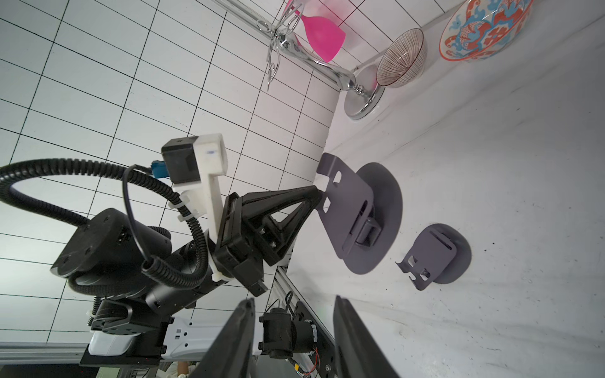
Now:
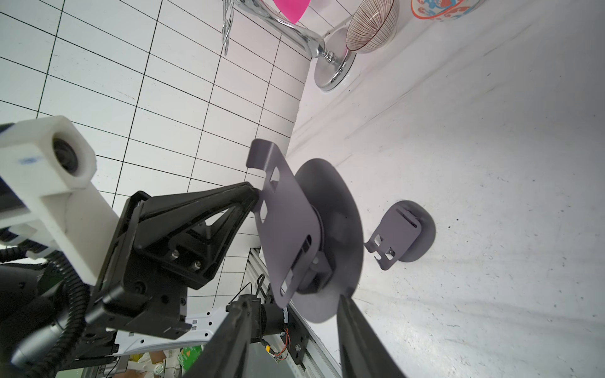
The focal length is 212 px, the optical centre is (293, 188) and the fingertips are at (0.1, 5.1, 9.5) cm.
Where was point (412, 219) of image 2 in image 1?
[447, 241]
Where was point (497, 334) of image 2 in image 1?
[541, 358]
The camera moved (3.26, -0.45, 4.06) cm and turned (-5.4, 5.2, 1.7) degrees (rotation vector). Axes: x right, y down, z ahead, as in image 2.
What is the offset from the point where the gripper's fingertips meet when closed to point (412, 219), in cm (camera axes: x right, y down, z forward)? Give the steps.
Match in image 1: (447, 241)
Lens distortion: small
Corrected for the turn = (447, 241) rotated by (5.4, -5.2, -1.7) degrees = (418, 214)
Shift in x = 418 - 412 = 6 px, too small to triangulate
Estimated depth ≈ 30.3 cm
Right of the camera ≈ 17.1 cm
Down from the camera ≈ 4.1 cm
From the fingertips = (right, down, depth) - fingertips = (17.1, 4.1, 30.3) - (0.1, 5.1, 9.5) = (17.0, -1.0, 20.8) cm
Would closing now pinch that exact spot? no
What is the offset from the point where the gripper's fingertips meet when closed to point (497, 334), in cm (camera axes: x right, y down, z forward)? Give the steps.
Match in image 1: (541, 358)
Lens distortion: small
Corrected for the turn = (541, 358) rotated by (5.4, -5.2, -1.7) degrees = (491, 308)
Shift in y = 308 - 334 = -26 px
Pixels from centre = 308 - 188 = 120 px
Depth = (focal length · move down - pixels from centre · move ahead) / shift = (212 · (-0.45) - 120 · 4.06) / (-26) = (-95.4 - 487.2) / (-26) = -582.6 / (-26) = 22.4 cm
Right of the camera ≈ 21.6 cm
Down from the camera ≈ 14.3 cm
From the fingertips = (right, down, depth) - fingertips = (21.6, 14.3, 22.4) - (0.1, 5.1, 9.5) = (21.5, 9.2, 12.9) cm
Would closing now pinch that exact spot? no
